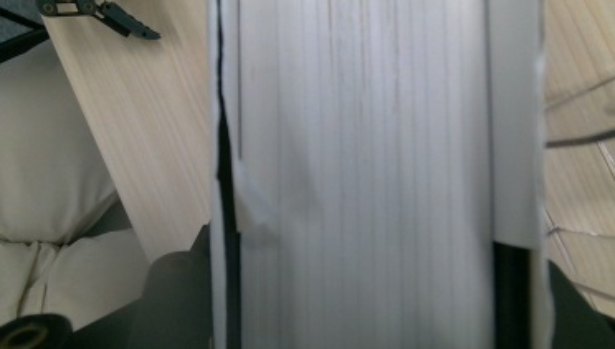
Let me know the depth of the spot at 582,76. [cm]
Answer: 26cm
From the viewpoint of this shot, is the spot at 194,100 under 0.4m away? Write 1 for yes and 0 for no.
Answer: 1
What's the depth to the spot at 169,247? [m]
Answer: 0.27m
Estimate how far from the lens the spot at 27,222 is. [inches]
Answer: 15in
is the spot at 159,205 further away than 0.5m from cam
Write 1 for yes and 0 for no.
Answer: 0
